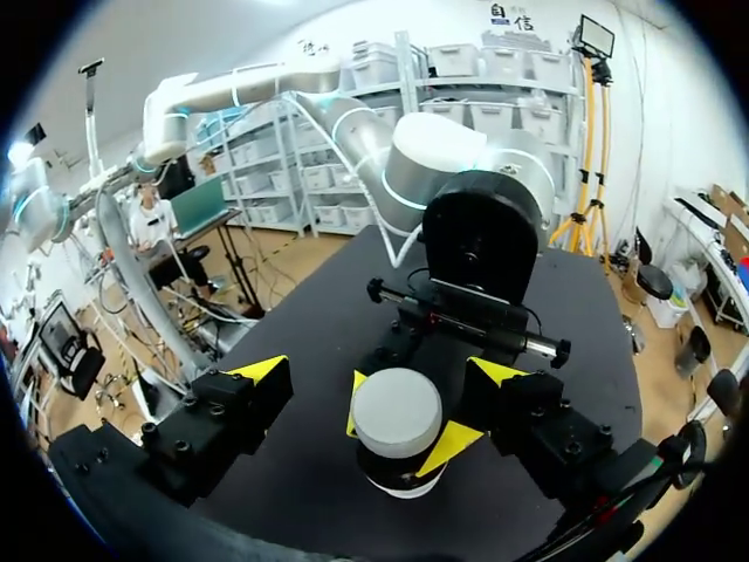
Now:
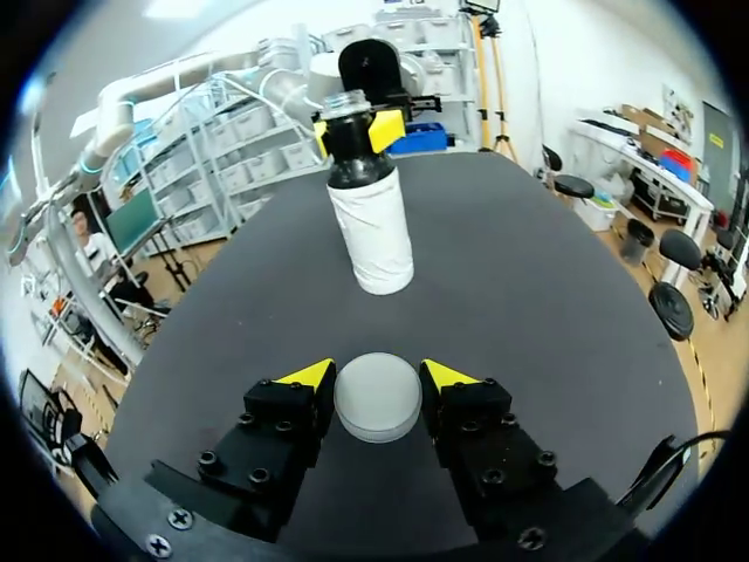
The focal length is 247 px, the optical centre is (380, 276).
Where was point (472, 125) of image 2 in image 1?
[569, 181]
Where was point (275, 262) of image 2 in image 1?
[312, 385]
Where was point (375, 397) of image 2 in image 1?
moved
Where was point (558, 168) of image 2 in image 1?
[647, 260]
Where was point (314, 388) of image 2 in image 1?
on the gripper
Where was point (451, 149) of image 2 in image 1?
hidden
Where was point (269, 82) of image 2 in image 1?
[346, 124]
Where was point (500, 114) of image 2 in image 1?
[600, 176]
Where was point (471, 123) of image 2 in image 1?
[568, 179]
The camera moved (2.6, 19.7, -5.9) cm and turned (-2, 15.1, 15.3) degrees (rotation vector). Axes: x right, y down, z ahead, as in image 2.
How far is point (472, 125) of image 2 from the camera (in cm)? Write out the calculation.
In image 1: (569, 181)
Lens distortion: too large to triangulate
Estimated depth ≈ 164.6 cm
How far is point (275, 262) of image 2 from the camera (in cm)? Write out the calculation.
In image 1: (312, 385)
Lens distortion: too large to triangulate
Estimated depth ≈ 35.3 cm
